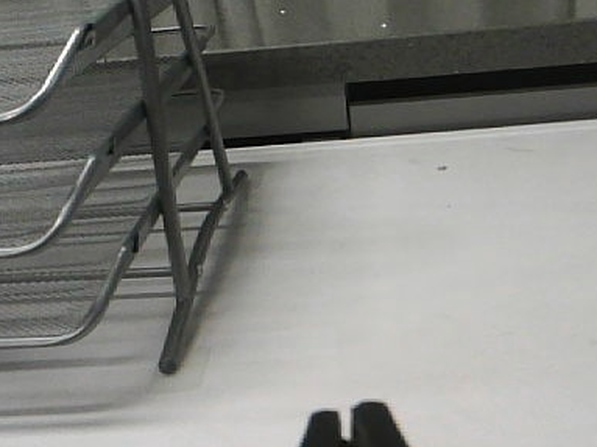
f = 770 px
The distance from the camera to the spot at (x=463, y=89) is 72.4 cm.
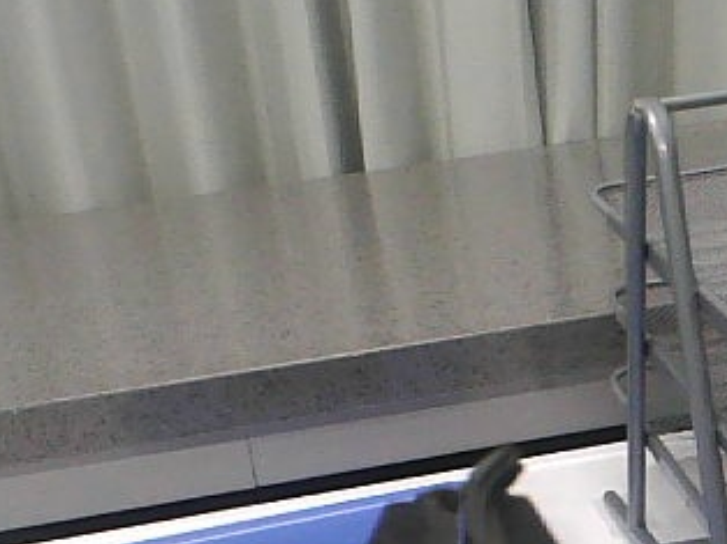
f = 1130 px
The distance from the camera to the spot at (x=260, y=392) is 74.4 cm.
